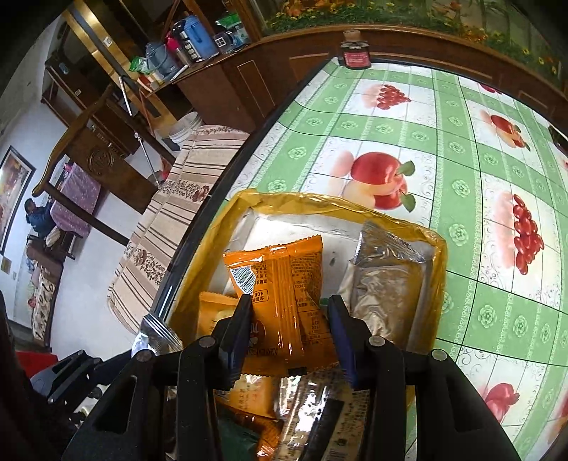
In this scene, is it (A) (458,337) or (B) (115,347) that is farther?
(B) (115,347)

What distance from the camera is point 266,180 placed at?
0.250m

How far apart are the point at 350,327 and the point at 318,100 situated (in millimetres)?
342

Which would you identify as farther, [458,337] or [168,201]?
[168,201]

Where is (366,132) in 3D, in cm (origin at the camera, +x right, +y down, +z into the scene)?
(9.8, -14.3, 24.1)

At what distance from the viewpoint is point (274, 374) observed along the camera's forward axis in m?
0.093

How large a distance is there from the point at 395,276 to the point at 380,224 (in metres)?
0.041

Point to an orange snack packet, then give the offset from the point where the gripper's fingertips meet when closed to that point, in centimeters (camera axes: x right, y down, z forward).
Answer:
(284, 280), offset (-0.4, -1.8, -1.7)

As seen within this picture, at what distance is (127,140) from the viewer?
213.4 cm

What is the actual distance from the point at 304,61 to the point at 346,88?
905mm

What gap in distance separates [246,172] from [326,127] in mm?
128

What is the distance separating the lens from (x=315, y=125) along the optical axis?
0.273 metres

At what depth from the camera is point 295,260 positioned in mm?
122

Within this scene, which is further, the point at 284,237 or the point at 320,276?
the point at 284,237

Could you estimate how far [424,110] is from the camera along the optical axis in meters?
0.230

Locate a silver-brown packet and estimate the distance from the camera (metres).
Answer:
(387, 283), 0.138 metres

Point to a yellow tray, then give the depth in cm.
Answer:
(305, 200), 17.6 cm

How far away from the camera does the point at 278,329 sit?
0.321ft

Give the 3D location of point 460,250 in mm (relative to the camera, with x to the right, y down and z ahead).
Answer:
(155, 6, 153)

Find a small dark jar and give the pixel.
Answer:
[356, 55]

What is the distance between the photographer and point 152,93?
1099mm
